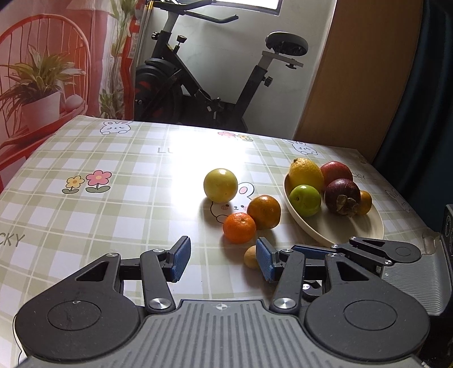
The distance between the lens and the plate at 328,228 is 28.2 centimetres.
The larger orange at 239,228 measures 3.6 centimetres across.
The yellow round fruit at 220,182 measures 4.4 centimetres across.
